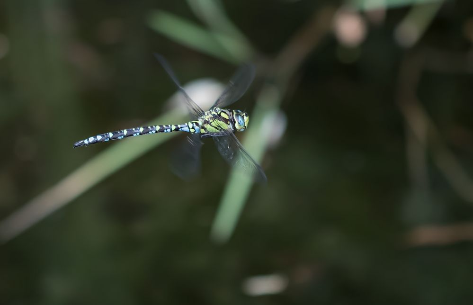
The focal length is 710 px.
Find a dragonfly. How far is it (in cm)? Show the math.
Position in the image: (203, 127)
Endpoints: (74, 144), (247, 123)
Apparent size = √((247 - 74)² + (144 - 123)²) = 174 px
Actual size ≈ 7.0 cm
Depth = focal length × actual size / apparent size = 710 × 7.0 / 174 = 28.6 cm
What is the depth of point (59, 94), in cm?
41.6
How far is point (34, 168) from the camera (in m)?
0.40
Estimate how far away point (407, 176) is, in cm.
38.2
